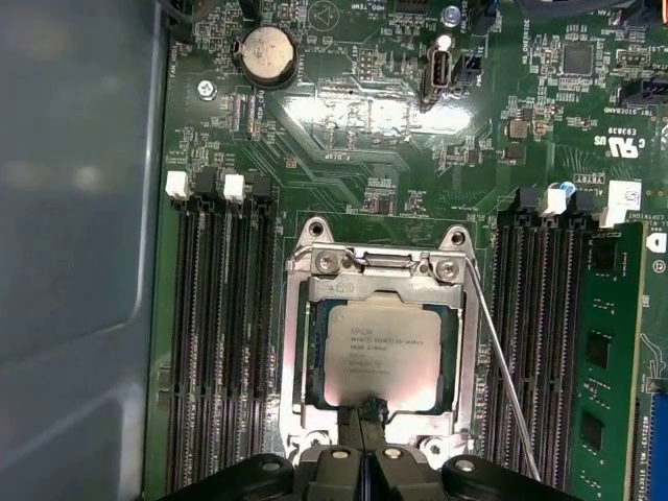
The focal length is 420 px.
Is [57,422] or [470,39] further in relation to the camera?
[470,39]

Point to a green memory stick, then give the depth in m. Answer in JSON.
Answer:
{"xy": [605, 356], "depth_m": 0.144}

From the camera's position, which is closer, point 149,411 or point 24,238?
point 24,238

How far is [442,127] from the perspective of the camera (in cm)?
16.5

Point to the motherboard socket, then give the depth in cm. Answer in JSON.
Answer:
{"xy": [376, 273], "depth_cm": 15.9}

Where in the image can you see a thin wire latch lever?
[506,377]

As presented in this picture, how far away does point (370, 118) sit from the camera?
6.49 inches

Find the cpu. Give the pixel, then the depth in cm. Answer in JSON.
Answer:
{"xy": [381, 346], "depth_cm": 15.7}

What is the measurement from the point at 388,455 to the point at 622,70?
0.173 meters

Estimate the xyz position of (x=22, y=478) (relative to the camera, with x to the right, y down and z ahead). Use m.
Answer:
(-0.079, 0.057, 0.104)

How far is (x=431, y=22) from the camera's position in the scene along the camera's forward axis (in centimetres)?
16.5

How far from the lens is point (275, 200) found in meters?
0.165

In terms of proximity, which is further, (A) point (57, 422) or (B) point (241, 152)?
(B) point (241, 152)

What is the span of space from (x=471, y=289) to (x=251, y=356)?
0.091 m

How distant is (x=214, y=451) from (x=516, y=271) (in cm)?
13.9

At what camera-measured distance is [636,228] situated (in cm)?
13.5

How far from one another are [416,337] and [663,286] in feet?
0.342

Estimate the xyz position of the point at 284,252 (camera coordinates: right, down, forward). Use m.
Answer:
(-0.019, -0.002, 0.164)

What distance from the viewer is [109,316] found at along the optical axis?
0.452 ft

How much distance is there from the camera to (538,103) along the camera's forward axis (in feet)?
0.542

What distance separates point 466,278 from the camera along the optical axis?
16.2 centimetres
